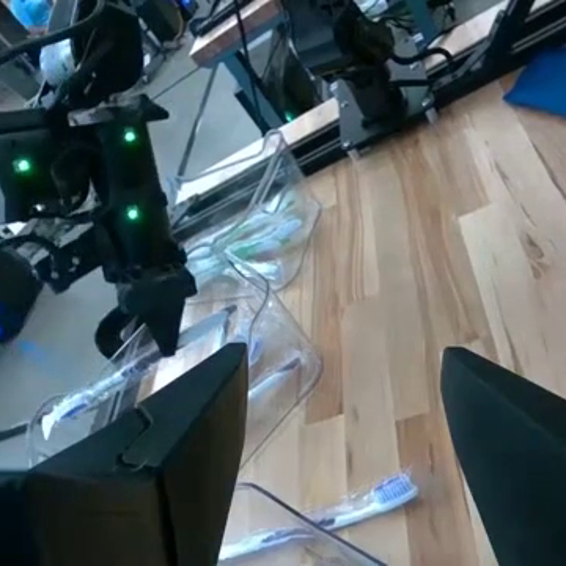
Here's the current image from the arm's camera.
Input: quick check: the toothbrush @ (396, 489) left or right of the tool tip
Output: Right
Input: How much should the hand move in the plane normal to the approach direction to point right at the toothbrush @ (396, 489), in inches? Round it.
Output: Right: 2 inches, down: 8 inches
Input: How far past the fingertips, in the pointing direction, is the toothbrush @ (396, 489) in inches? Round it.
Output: 8 inches
